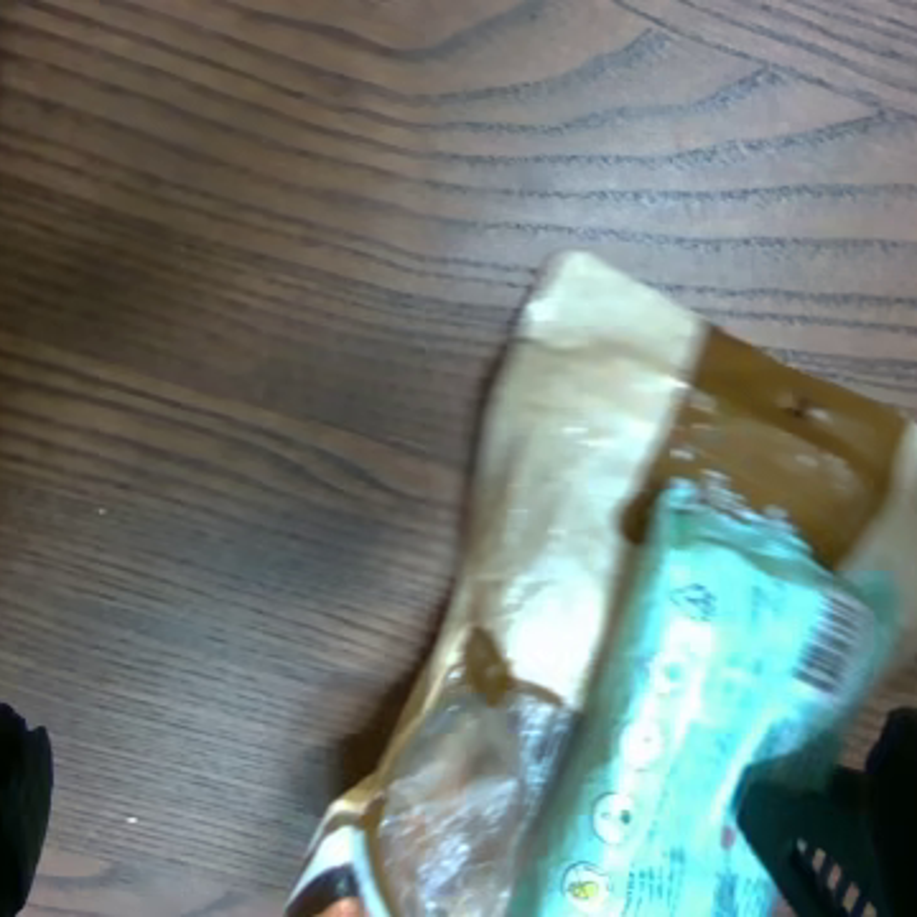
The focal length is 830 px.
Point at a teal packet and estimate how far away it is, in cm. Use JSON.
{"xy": [757, 638], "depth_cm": 20.2}
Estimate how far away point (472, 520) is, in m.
0.239
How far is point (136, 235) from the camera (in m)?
0.216
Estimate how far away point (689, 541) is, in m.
0.209
